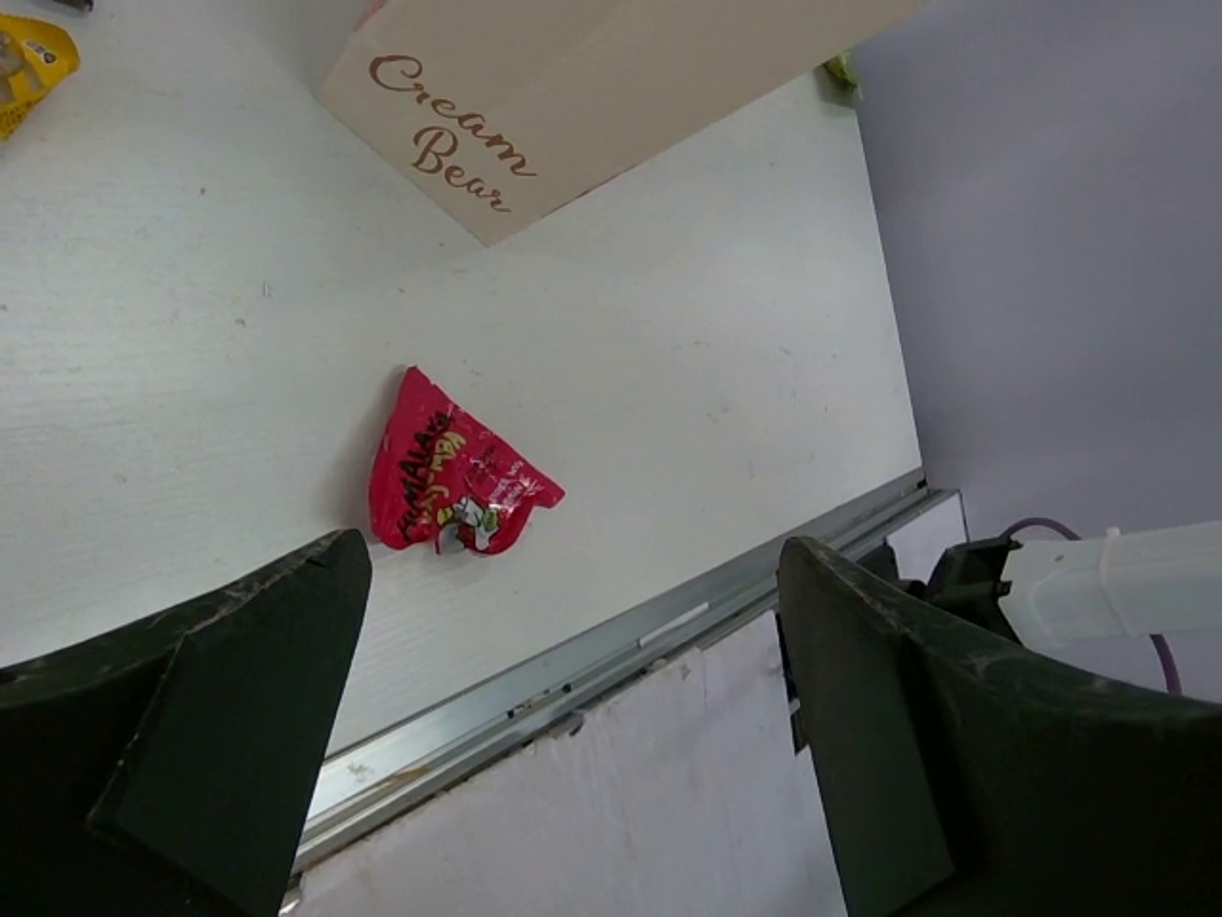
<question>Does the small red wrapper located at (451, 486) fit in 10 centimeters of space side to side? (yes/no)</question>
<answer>yes</answer>
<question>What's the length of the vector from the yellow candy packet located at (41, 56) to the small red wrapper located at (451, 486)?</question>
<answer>roughly 21.4 centimeters</answer>
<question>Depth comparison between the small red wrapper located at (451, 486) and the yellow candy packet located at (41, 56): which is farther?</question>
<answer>Probably the small red wrapper.</answer>
